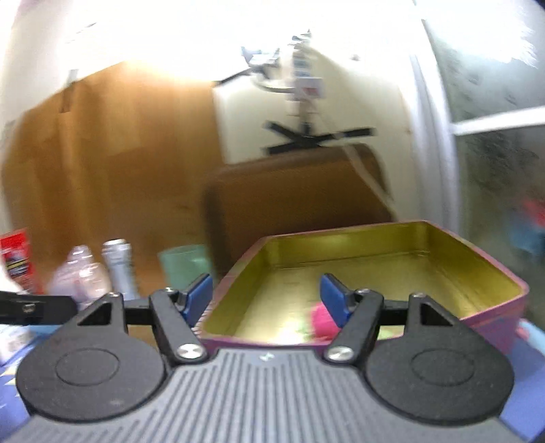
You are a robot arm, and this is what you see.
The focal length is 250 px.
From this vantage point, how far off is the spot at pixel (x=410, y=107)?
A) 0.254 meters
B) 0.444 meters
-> B
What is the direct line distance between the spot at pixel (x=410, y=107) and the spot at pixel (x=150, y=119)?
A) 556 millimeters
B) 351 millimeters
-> A
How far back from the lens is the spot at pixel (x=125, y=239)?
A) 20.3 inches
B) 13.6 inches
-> A
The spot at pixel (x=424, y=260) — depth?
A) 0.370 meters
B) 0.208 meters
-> A
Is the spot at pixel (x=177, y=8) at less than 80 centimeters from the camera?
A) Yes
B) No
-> A
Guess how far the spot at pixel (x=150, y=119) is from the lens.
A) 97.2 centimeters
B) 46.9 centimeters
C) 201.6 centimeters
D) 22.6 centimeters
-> B
